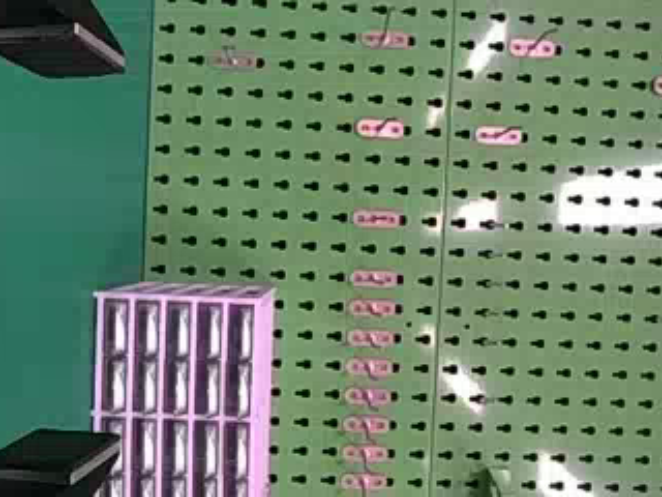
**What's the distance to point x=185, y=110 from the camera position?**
29.3 inches

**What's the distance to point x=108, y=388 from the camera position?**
24.0 inches

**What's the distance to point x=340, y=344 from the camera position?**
29.5 inches

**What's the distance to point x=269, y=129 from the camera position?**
29.3 inches

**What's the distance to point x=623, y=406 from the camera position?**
29.7 inches

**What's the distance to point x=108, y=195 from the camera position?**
24.6 inches

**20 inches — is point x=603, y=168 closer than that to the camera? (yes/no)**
no

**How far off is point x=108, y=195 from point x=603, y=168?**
30.7 inches

